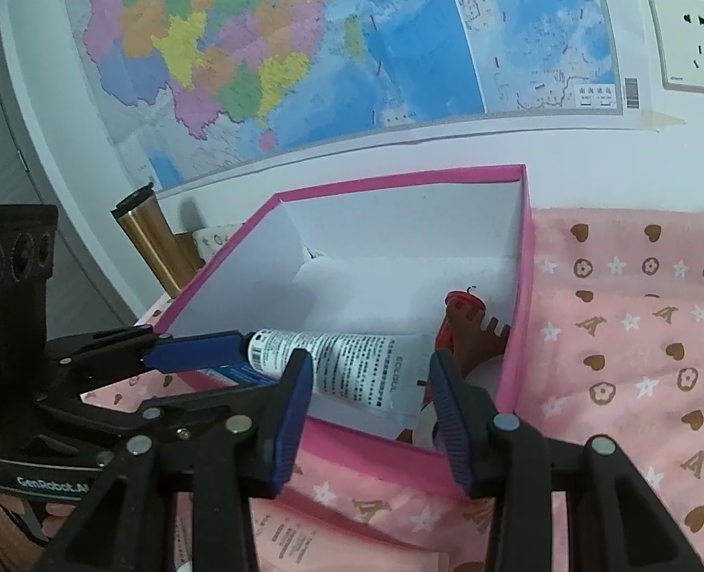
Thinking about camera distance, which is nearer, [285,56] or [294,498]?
[294,498]

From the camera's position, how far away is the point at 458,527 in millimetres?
169

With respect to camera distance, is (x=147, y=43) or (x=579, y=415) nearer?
(x=579, y=415)

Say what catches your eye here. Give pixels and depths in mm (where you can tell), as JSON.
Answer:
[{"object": "gold flask", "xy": [155, 247], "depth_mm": 495}, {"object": "map", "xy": [327, 36], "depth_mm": 276}, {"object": "pale pink tube", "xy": [327, 552], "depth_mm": 166}, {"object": "pink patterned blanket", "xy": [659, 369]}]

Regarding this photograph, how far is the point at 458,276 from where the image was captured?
335 mm

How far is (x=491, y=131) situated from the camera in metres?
0.276

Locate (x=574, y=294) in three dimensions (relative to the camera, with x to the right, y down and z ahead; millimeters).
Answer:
(205, 9, 269)

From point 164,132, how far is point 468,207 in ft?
1.689

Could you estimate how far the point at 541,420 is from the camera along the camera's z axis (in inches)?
7.87

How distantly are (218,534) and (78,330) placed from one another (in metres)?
1.531

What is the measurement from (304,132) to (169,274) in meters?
0.337

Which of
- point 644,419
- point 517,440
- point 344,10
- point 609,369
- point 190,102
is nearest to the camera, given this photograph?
point 517,440

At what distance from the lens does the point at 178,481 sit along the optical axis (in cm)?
6.4

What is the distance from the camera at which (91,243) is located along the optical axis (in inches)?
43.70

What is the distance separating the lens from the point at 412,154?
1.097 feet

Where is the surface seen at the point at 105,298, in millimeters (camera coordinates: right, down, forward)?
(-1062, 62, 1194)

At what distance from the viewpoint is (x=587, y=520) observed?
0.153 feet

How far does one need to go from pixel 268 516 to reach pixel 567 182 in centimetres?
37.5
